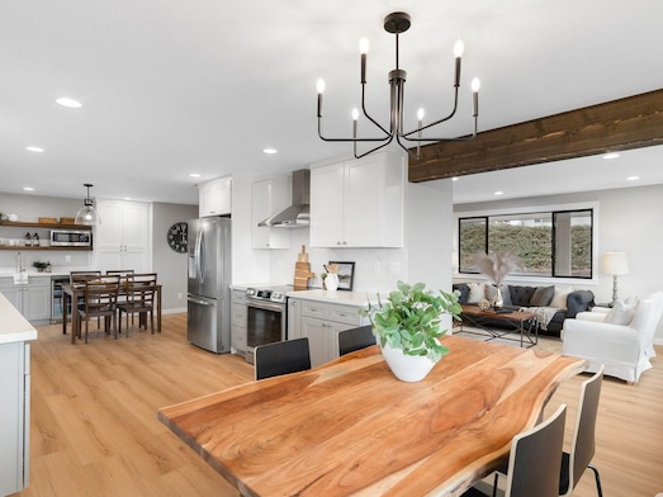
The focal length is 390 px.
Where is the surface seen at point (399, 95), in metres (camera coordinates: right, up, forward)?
(0.29, 0.63, 1.61)

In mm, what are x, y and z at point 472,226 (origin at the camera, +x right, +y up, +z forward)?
(2880, 448, 7863)

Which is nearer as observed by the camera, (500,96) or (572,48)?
(572,48)

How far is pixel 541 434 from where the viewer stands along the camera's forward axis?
1.00m

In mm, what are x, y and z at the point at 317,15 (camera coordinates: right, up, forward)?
(-58, 985, 1662)

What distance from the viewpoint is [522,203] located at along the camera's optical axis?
22.9 ft

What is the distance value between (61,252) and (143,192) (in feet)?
7.97

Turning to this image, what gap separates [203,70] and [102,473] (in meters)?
2.38

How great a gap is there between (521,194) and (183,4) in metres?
6.35

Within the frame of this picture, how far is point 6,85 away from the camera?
2421mm

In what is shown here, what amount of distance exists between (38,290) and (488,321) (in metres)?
7.53

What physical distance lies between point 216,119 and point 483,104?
6.35 ft

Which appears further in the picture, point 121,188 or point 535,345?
point 121,188

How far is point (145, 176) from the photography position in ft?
17.5

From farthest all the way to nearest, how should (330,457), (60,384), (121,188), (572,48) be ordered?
(121,188) > (60,384) > (572,48) > (330,457)

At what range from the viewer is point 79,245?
24.8ft

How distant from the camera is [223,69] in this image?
215cm

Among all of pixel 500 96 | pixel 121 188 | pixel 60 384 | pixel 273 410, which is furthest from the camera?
pixel 121 188

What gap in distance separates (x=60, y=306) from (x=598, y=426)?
309 inches

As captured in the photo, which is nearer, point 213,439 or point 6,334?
point 213,439

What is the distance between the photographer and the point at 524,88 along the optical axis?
7.60 feet

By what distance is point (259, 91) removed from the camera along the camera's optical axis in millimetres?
2451

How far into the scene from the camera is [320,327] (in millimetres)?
3706
